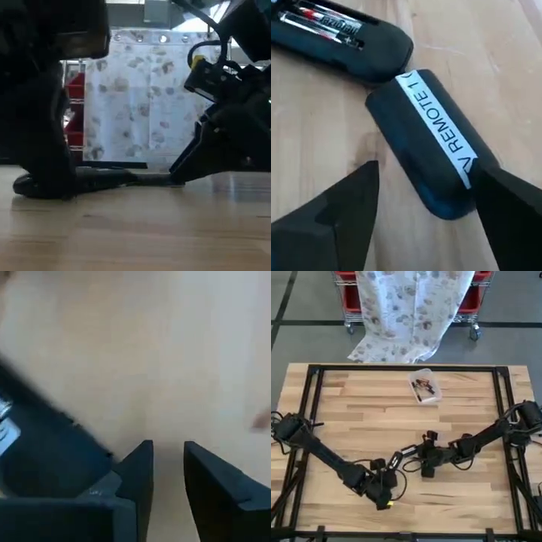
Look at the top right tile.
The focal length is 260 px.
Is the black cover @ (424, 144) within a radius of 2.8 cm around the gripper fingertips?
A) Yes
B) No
A) Yes
